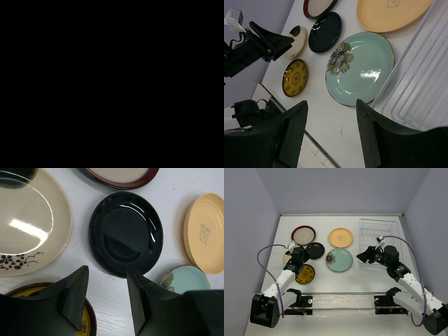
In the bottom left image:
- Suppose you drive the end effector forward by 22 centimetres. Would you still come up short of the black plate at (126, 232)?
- no
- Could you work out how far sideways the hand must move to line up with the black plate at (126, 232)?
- 30 millimetres right
